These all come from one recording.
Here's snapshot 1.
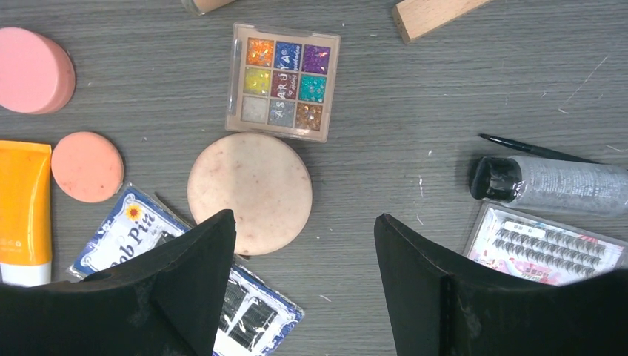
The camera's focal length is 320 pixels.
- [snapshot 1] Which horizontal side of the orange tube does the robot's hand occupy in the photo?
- Right
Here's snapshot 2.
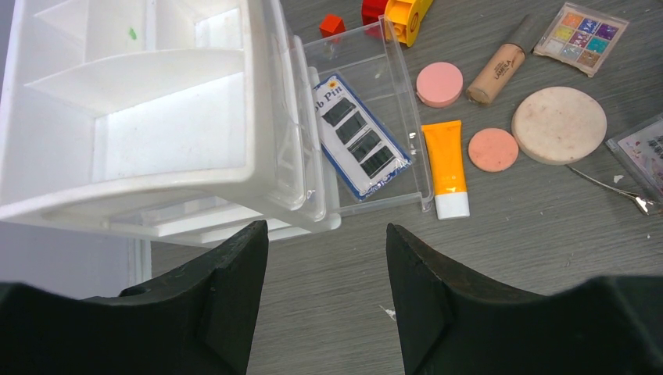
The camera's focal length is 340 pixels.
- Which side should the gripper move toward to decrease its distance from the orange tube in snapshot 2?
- Right
